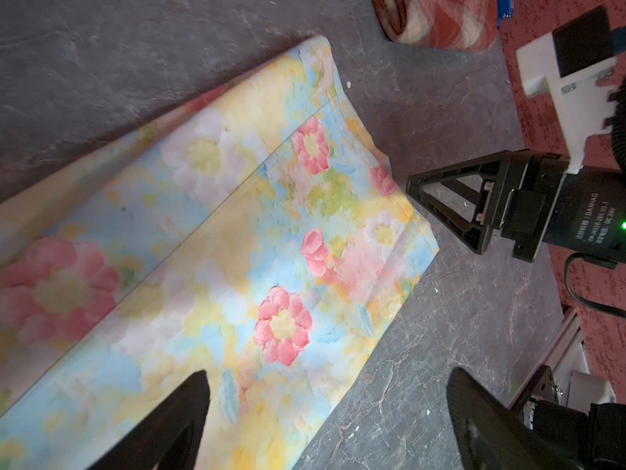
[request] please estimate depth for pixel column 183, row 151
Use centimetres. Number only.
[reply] 16.5
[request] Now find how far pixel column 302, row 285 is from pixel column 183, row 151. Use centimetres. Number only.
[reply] 12.0
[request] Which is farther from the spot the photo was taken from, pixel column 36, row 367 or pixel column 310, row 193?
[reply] pixel column 310, row 193
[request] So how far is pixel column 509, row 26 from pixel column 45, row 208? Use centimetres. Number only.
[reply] 80.4
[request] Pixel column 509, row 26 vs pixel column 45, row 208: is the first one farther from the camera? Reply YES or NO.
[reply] YES.
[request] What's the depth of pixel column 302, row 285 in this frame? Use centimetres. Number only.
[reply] 21.2
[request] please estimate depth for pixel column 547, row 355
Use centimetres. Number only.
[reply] 45.2
